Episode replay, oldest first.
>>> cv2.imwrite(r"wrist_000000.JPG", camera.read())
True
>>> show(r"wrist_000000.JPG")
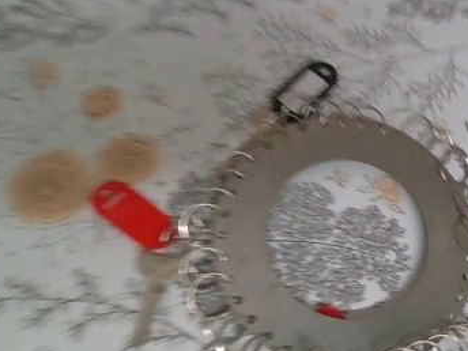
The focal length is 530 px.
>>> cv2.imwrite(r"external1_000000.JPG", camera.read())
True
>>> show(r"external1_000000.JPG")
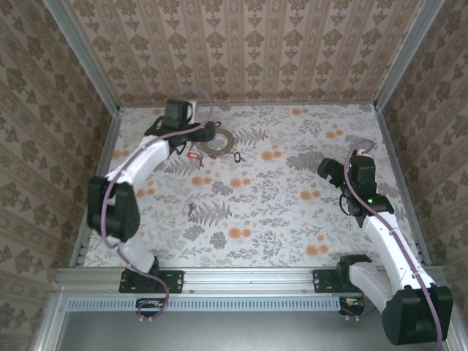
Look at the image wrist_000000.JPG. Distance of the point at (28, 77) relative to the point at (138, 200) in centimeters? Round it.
Estimated: 10 cm.

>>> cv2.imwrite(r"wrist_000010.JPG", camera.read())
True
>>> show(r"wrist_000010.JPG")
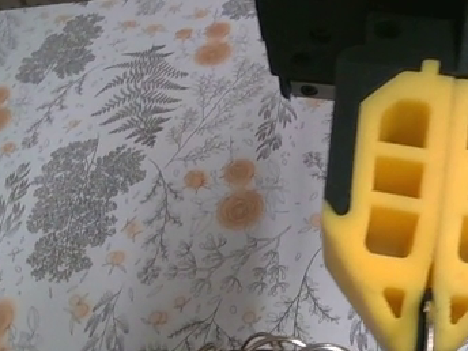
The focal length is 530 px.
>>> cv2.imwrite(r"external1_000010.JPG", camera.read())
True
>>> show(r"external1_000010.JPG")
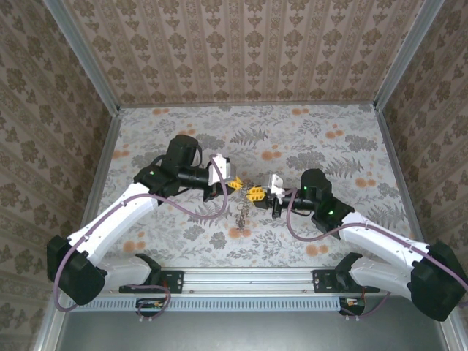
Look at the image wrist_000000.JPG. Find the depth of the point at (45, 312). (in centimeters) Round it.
It's about 27 cm away.

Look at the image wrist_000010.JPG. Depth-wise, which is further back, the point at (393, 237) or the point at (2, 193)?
It would be the point at (2, 193).

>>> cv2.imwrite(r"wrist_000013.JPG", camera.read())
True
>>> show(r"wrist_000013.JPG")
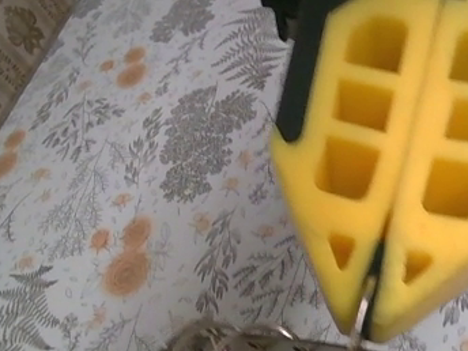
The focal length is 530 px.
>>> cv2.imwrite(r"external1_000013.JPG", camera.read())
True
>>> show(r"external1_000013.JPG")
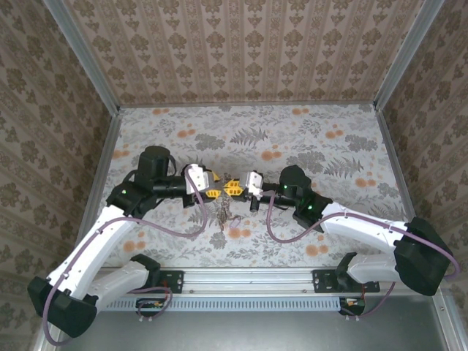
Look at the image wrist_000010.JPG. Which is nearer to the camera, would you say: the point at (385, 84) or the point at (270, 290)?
That would be the point at (385, 84).

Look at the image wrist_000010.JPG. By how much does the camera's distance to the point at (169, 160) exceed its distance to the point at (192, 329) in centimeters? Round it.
Depth difference is 11 cm.

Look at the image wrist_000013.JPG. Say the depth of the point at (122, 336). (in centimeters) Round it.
The point at (122, 336) sits about 44 cm away.

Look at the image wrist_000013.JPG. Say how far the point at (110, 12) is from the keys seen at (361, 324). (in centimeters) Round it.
It comes to 78 cm.

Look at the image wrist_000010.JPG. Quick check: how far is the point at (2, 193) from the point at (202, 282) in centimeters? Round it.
About 23 cm apart.

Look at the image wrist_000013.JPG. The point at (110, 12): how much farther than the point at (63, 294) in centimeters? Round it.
Just about 30 cm.

